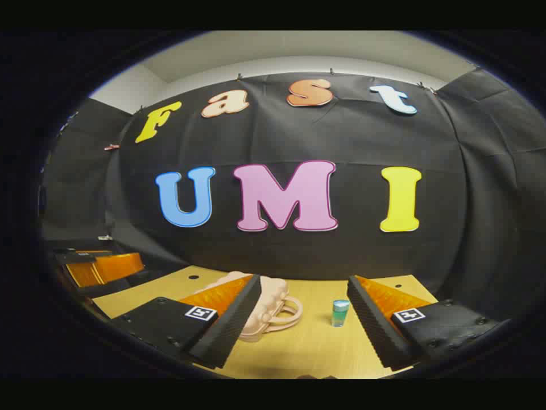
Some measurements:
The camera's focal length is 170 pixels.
Estimate how far from the lens pixel (160, 241) is.
(A) 1204 mm
(B) 681 mm
Answer: (B) 681 mm
What distance separates pixel (160, 241) from pixel (261, 224)?
(A) 339 mm
(B) 1354 mm
(C) 538 mm
(D) 854 mm
Answer: (C) 538 mm
Tell me if pixel (302, 258) is nearer to the camera than 400 mm.
(A) No
(B) Yes
Answer: (A) No
What depth does the camera see pixel (430, 243) at?
(A) 668 mm
(B) 474 mm
Answer: (B) 474 mm
From pixel (277, 193), how far is pixel (378, 128)?
(A) 474 mm
(B) 298 mm
(C) 755 mm
(D) 187 mm
Answer: (A) 474 mm
Estimate, in the real 3D scene, the distance from pixel (430, 243) to pixel (302, 258).
(A) 1064 mm
(B) 575 mm
Answer: (B) 575 mm
Depth reading at pixel (261, 224)?
(A) 415 mm
(B) 644 mm
Answer: (B) 644 mm
Does pixel (277, 193) sit beyond the 1300 mm mark from the camera?
(A) Yes
(B) No
Answer: (B) No
